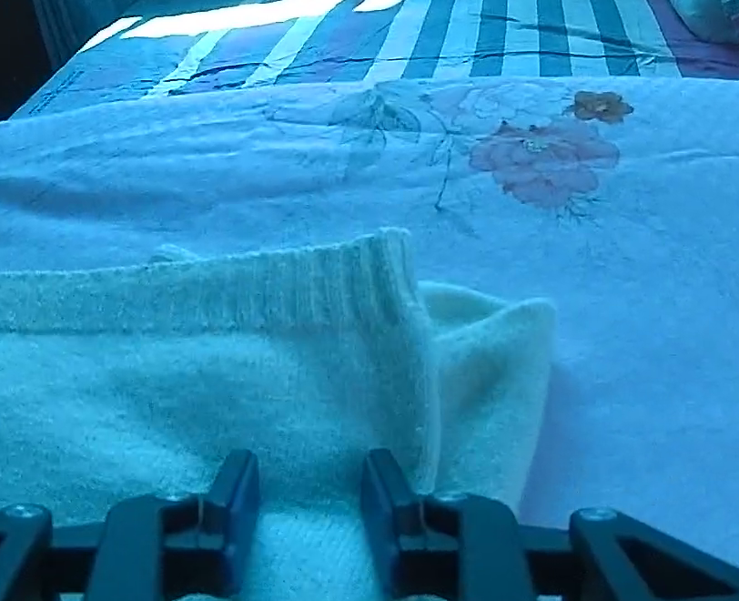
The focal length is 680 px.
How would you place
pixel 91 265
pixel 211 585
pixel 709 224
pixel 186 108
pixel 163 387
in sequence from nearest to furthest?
1. pixel 211 585
2. pixel 163 387
3. pixel 709 224
4. pixel 91 265
5. pixel 186 108

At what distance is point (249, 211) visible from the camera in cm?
26.2

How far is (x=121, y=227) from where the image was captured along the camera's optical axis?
0.892ft

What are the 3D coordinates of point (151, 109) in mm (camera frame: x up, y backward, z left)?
(106, -353, 119)

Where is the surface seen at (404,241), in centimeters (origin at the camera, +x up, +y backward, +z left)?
(1.8, -20.6, -1.1)

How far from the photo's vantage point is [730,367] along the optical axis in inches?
6.75

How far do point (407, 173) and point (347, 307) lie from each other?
8.9 cm

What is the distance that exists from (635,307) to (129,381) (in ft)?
0.498

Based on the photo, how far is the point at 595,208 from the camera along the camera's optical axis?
0.231 m

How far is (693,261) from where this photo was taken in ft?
0.668

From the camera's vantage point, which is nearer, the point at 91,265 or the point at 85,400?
the point at 85,400

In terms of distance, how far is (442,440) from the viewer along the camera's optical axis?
160 mm

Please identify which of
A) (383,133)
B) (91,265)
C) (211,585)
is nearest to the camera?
(211,585)

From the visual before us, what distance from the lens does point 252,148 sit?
0.965 ft

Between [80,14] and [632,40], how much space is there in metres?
1.475

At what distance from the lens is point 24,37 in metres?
1.918

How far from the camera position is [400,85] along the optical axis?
333 millimetres

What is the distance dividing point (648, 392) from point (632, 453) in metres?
0.021

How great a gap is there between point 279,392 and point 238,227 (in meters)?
0.099

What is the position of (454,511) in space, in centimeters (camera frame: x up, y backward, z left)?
(-3.1, -9.7, -1.3)

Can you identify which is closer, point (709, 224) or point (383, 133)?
point (709, 224)

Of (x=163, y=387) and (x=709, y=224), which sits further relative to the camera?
(x=709, y=224)

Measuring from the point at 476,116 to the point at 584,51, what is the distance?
79.3 centimetres
